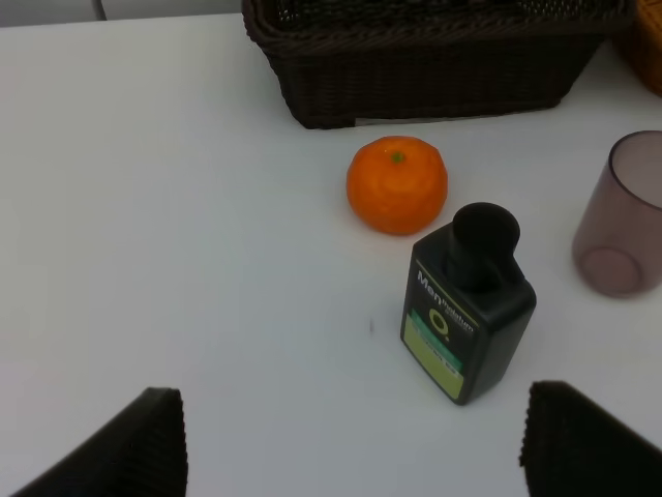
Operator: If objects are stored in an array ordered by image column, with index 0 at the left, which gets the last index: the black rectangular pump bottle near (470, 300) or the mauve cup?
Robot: The mauve cup
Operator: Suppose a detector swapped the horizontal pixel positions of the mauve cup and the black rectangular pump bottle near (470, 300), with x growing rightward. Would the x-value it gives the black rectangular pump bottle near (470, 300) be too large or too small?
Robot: Too large
